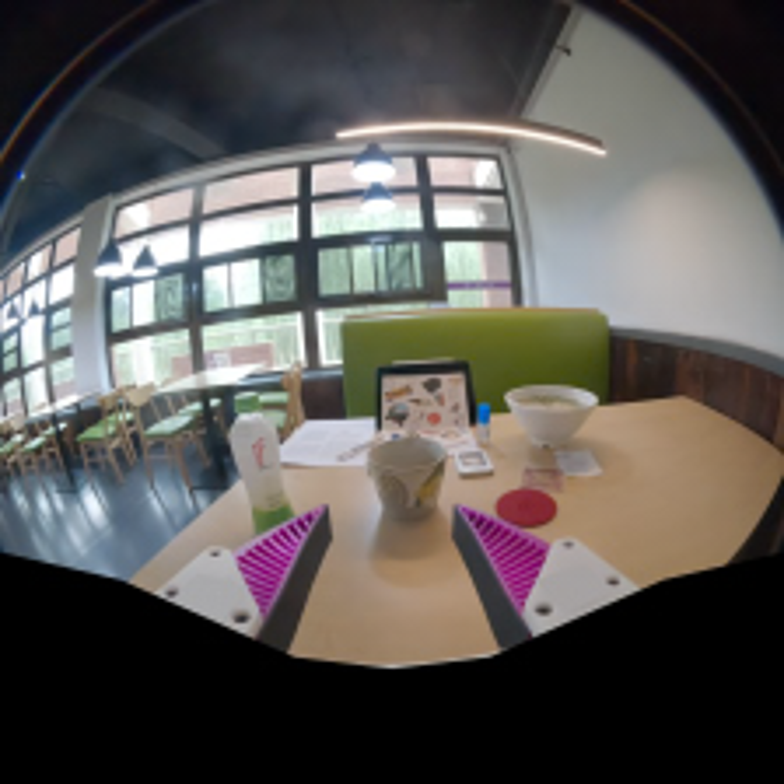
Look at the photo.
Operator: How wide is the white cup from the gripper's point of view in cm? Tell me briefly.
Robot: Looks like 8.9 cm.
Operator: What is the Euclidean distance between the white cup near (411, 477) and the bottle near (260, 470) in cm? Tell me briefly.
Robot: approx 17.9 cm
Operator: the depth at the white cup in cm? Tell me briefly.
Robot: Roughly 36.0 cm.
